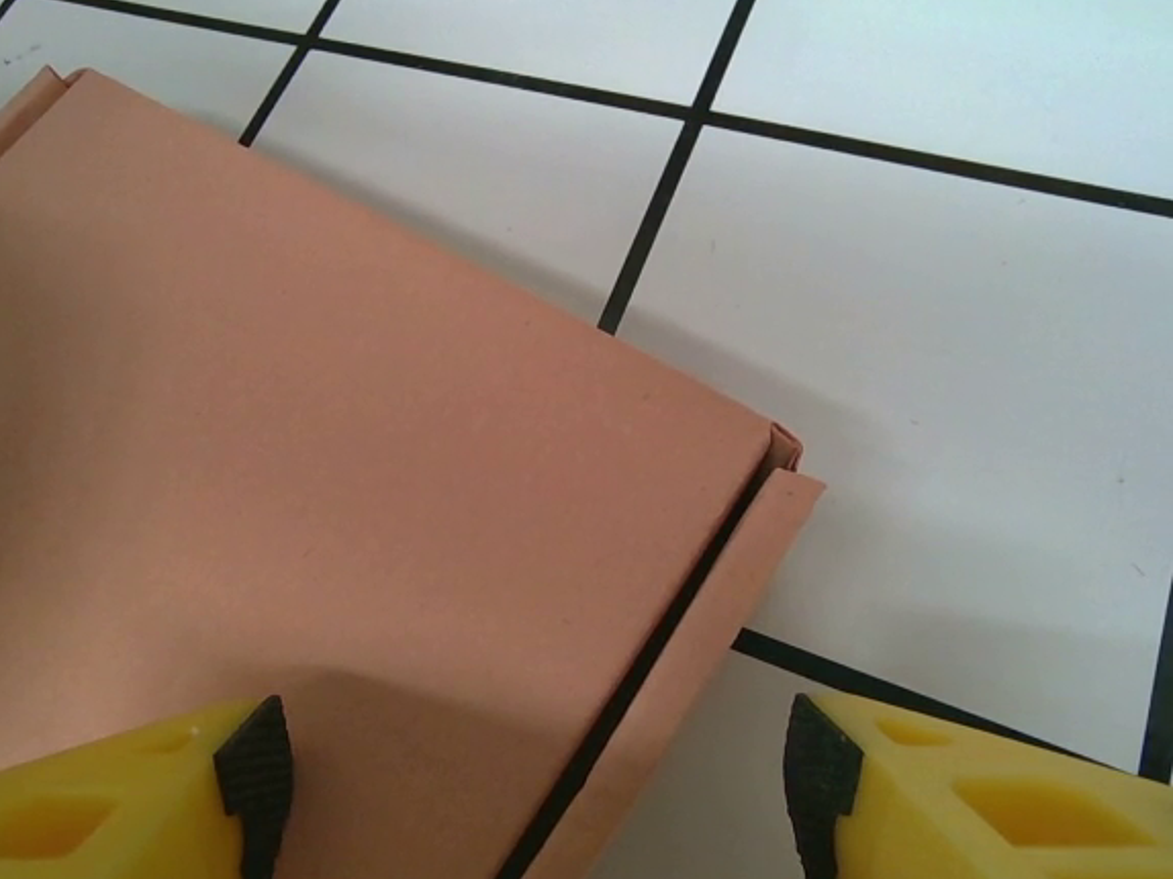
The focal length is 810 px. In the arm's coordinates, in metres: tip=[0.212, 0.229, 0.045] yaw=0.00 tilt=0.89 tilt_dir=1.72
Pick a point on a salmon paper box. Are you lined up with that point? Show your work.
Salmon paper box: at (213, 436)
Where the gripper would land, going straight down: (536, 742)
Error right in the image ≈ -0.043 m
Error up in the image ≈ 0.040 m
Image right, in the arm's axes = (cos(yaw), sin(yaw)) = (cos(0.00), sin(0.00)) = (1.000, 0.000)
Image up, in the arm's axes = (-sin(yaw), cos(yaw)) = (0.000, 1.000)
Move = error right * image right + error up * image up = -0.043 * (1.000, 0.000) + 0.040 * (0.000, 1.000) = (-0.043, 0.040) m
Goal = tip + move = (0.212, 0.229) + (-0.043, 0.040) = (0.169, 0.269) m
Distance to move = sqrt((-0.043)^2 + 0.040^2) = 0.059 m
Lined up (within 0.02 m)? 0.059 >= 0.02, so no
